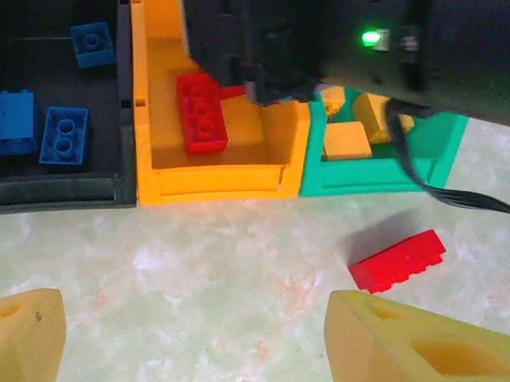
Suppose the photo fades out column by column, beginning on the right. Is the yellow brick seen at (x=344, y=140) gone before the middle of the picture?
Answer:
yes
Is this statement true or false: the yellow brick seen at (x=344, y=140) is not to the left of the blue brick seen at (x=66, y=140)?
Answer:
true
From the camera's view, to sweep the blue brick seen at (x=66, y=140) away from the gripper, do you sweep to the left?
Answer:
yes
